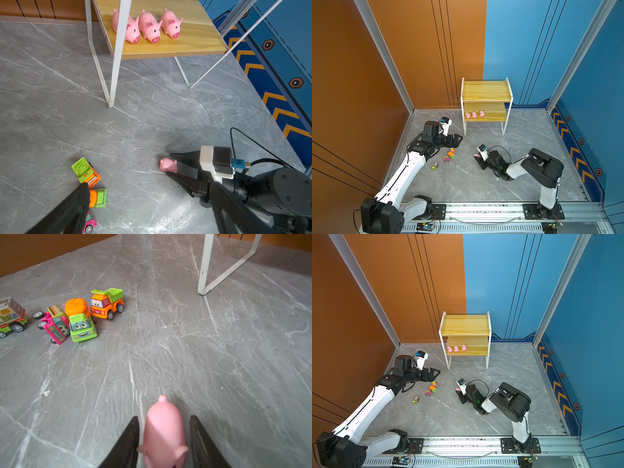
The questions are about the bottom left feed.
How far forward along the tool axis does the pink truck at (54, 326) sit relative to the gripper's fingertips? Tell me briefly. 101 millimetres.
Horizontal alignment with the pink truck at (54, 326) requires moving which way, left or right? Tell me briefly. Pretty sure it's left.
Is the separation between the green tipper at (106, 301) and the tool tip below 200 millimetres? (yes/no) yes
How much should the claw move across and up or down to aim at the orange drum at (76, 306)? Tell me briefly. Shift 111 millimetres to the left and 54 millimetres up.
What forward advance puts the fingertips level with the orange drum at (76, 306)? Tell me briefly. The orange drum at (76, 306): 112 millimetres.
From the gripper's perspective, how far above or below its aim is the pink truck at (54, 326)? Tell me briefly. Move 34 millimetres up.
